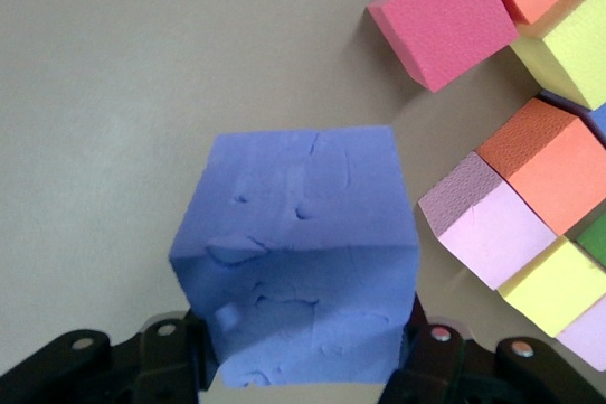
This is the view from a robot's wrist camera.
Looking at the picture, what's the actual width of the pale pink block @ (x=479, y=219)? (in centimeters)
5.8 cm.
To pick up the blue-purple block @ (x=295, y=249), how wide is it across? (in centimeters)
6.1 cm.
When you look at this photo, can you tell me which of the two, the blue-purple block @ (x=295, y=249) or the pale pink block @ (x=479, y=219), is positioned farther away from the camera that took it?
The pale pink block.
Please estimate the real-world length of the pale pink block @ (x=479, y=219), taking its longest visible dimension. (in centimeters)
8.2 cm.
